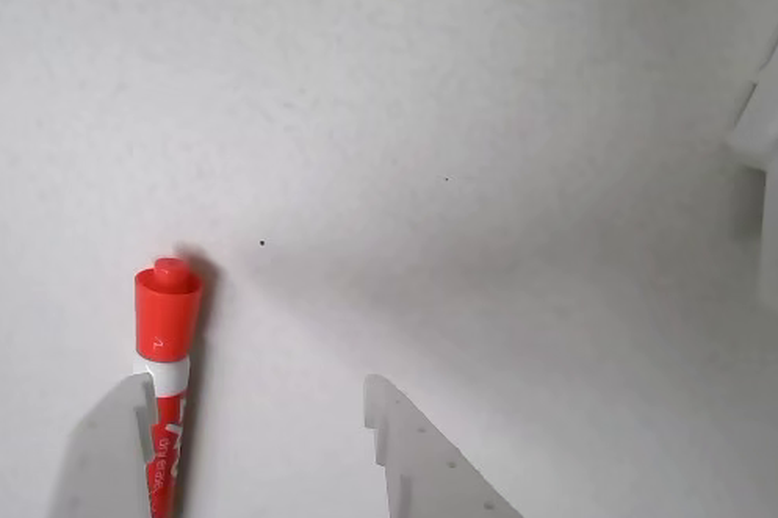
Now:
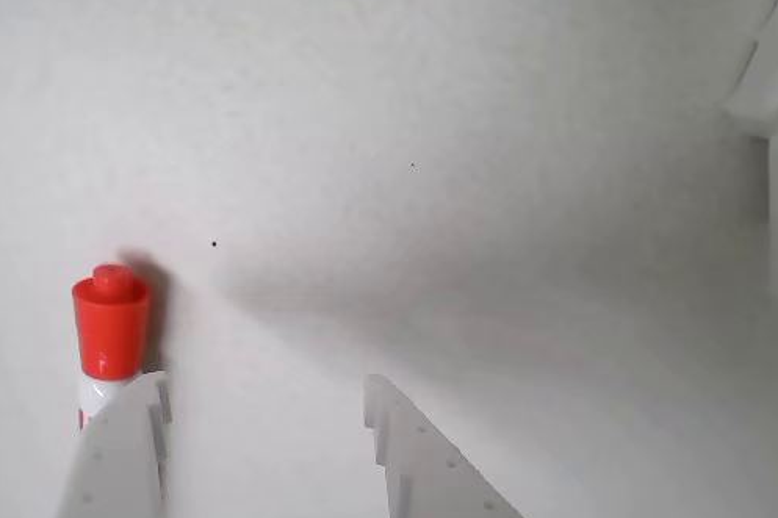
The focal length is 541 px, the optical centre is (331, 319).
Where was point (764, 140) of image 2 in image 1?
[761, 171]
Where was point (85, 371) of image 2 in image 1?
[140, 353]
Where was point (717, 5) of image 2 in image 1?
[720, 49]
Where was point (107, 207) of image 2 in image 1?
[166, 206]
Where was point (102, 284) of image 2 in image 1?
[162, 274]
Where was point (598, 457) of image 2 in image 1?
[597, 451]
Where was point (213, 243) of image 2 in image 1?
[261, 242]
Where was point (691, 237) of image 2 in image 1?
[688, 252]
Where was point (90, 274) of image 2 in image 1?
[150, 266]
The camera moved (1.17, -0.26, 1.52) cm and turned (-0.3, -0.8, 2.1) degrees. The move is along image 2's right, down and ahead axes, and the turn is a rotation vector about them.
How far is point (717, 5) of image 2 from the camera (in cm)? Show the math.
In image 1: (720, 49)
Lens distortion: small
With the camera's turn undone = (720, 49) rotated by (0.3, 0.8, -2.1) degrees = (722, 28)
Shift in y = 28 - 5 = 23 px
Pixels from centre = 28 - 319 = -291 px
Depth = (focal length * move down - pixels from centre * move ahead) / shift = (541 * (-0.26) - (-291) * 1.52) / 23 = (-140.66 - (-442.32)) / 23 = 301.66 / 23 = 13.1 cm
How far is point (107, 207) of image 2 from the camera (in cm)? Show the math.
In image 1: (166, 206)
Lens distortion: small
With the camera's turn undone = (166, 206) rotated by (0.3, 0.8, -2.1) degrees = (170, 209)
Shift in x = 170 - 107 = 63 px
Pixels from centre = 170 - 331 = -161 px
Depth = (focal length * move right - pixels from centre * move ahead) / shift = (541 * 1.17 - (-161) * 1.52) / 63 = (632.97 - (-244.72)) / 63 = 877.69 / 63 = 13.9 cm
